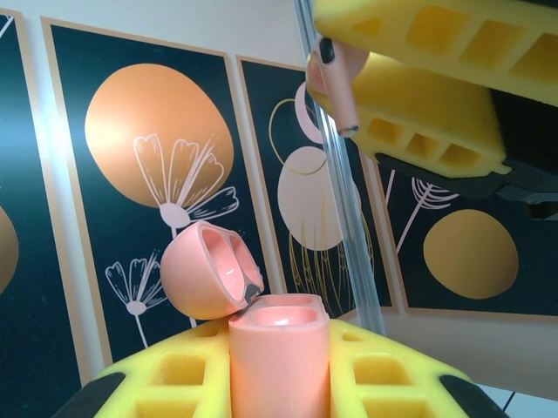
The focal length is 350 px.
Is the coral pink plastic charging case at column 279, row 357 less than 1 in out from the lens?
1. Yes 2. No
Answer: 2
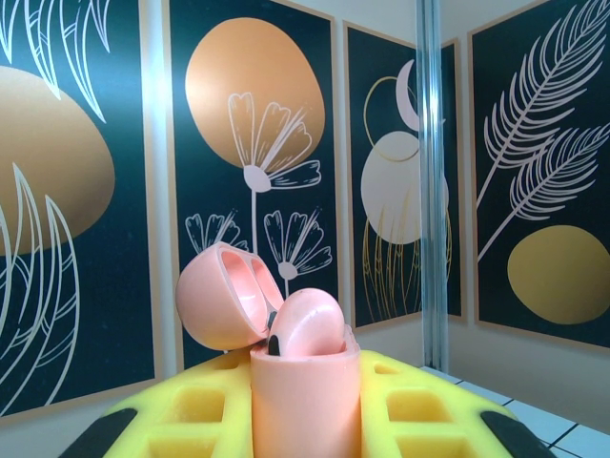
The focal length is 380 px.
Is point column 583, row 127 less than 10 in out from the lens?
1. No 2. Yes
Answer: 1
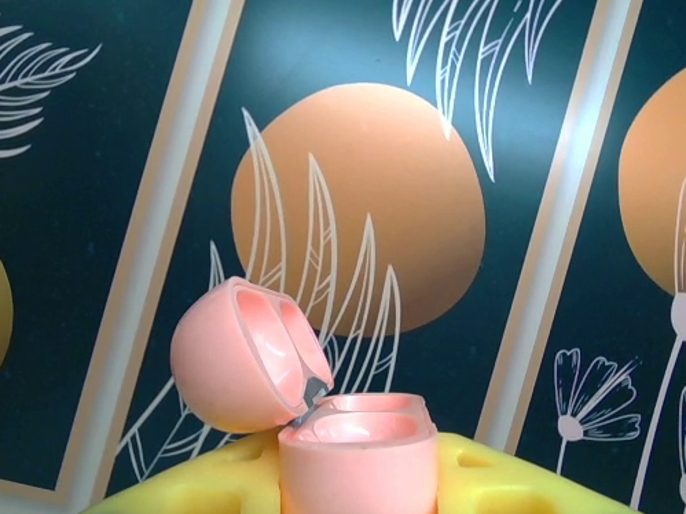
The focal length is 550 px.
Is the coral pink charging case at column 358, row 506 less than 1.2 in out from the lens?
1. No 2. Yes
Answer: 1
